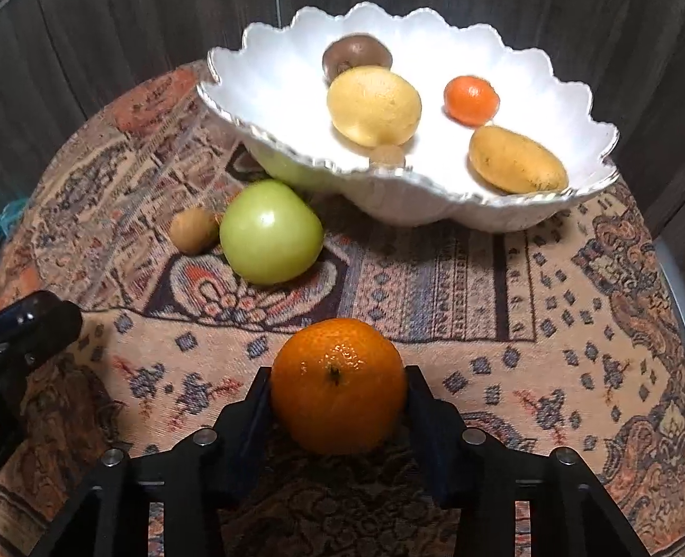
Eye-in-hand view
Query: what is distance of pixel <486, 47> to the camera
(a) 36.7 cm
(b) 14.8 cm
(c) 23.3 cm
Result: c
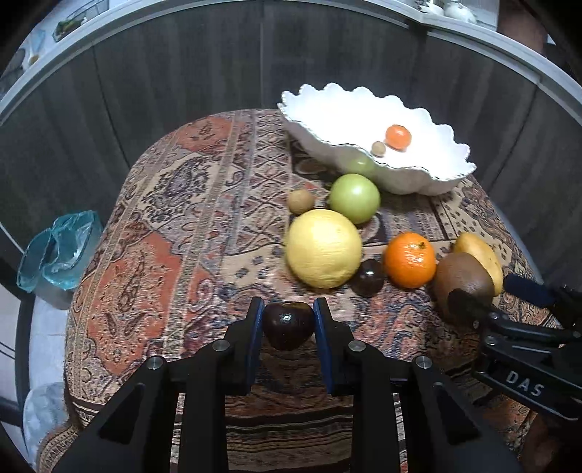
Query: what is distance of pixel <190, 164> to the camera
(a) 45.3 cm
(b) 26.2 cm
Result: b
